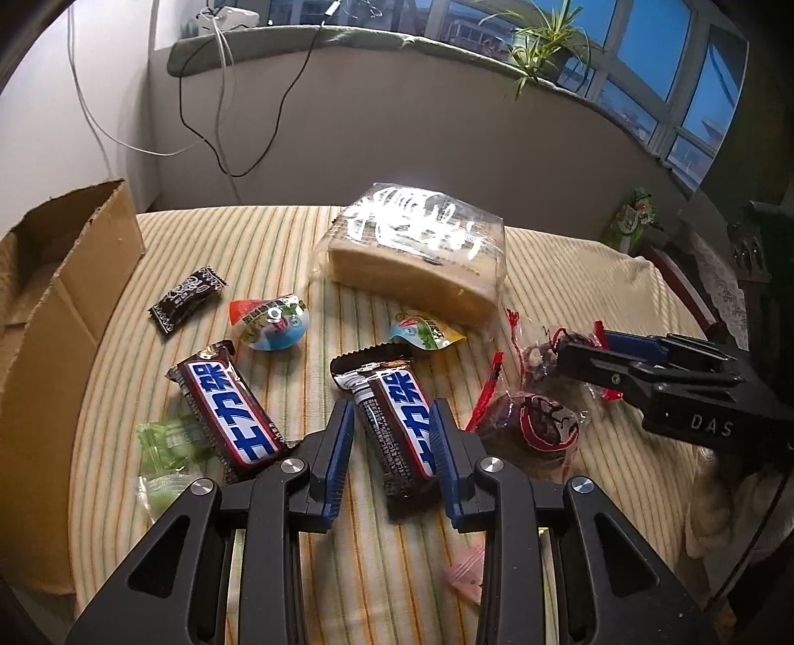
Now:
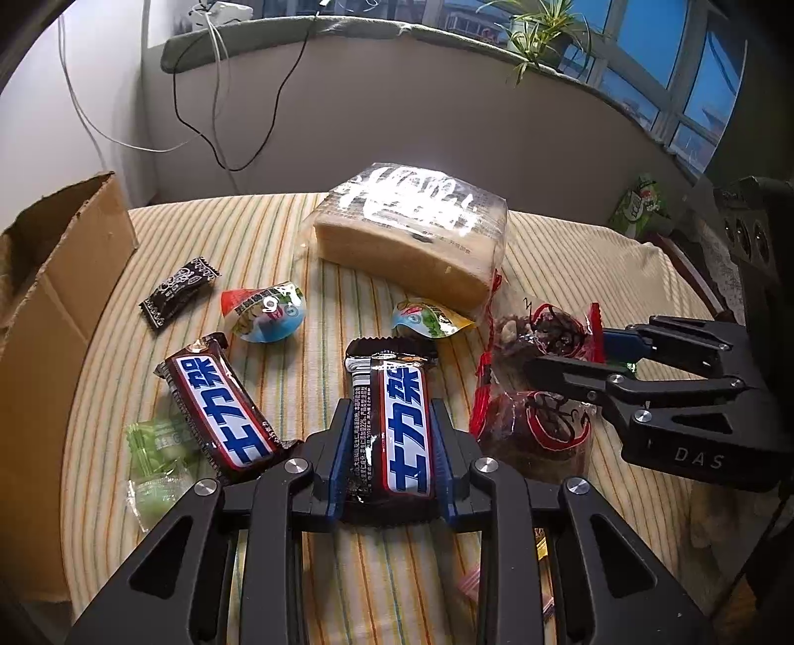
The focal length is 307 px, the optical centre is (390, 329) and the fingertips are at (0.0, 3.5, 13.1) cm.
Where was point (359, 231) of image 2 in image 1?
[372, 256]
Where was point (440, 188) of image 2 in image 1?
[444, 211]
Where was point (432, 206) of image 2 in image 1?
[440, 230]
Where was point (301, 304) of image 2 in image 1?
[305, 316]
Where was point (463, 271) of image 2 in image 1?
[474, 293]
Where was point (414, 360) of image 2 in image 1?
[398, 365]
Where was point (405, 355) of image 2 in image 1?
[388, 362]
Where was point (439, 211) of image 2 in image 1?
[447, 234]
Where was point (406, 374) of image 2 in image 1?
[400, 378]
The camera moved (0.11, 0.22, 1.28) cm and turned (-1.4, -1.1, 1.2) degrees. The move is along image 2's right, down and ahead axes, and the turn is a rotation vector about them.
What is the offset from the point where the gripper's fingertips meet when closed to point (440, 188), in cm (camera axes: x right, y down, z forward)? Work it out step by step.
Match in image 1: (444, 211)
Lens distortion: too large to triangulate
Estimated depth ≈ 18.1 cm
Right of the camera ≈ 3.2 cm
Down from the camera ≈ -9.1 cm
From the fingertips = (right, down, depth) - fingertips = (3.2, -9.1, 18.1) - (0.0, 3.5, 13.1) = (3.2, -12.6, 5.0) cm
If I closed now, would that point be between the fingertips? no
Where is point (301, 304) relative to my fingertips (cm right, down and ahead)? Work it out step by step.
Match in image 1: (305, 316)
Lens distortion: small
Without the rotation = (305, 316) rotated by (1.4, 1.1, -1.2) degrees = (311, 310)
Parallax in x = 311 - 301 = 10 px
Pixels from centre = 311 - 390 = -79 px
Depth = (focal length * move right - pixels from centre * move ahead) / parallax = (307 * 0.11 - (-79) * 1.28) / 10 = (33.77 - (-101.12)) / 10 = 134.89 / 10 = 13.5 cm
Right of the camera = (x - centre x) * depth / focal length = (301 - 390) * 13.5 / 307 = -3.9 cm
Down from the camera = (y - centre y) * depth / focal length = (304 - 329) * 13.5 / 307 = -1.1 cm
From the fingertips = (right, down, depth) - fingertips = (-3.9, -1.1, 13.5) - (0.0, 3.5, 13.1) = (-3.9, -4.6, 0.4) cm
If I closed now, would that point be between the fingertips? no
